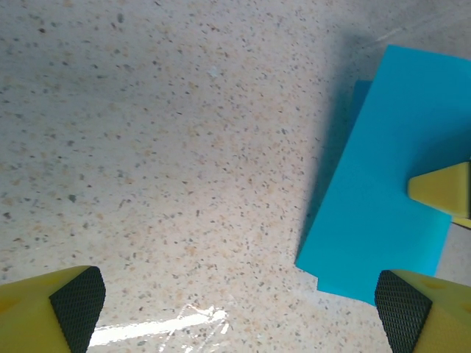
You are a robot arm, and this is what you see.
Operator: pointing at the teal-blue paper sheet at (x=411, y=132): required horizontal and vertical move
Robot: 13.0 cm right, then 0.4 cm up.
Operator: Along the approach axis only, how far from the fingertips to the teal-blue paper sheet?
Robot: 14.4 cm.
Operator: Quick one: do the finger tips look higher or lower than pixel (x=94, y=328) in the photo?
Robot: Higher.
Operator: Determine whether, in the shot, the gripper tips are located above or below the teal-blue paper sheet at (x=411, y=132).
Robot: Below.
